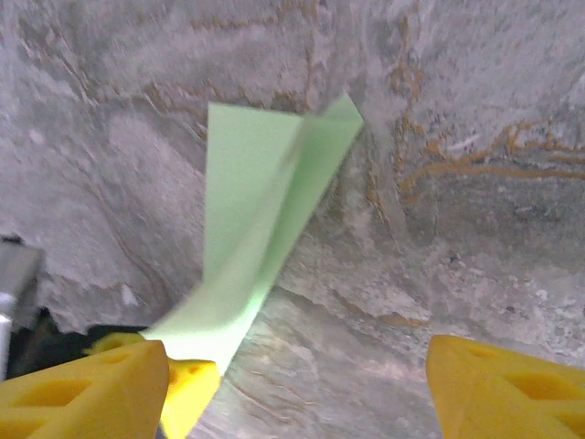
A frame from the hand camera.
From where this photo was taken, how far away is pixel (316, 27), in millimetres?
133mm
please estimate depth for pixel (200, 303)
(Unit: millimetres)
196mm
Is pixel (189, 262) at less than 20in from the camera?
Yes
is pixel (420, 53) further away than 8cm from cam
Yes
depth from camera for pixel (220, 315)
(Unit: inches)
7.5in
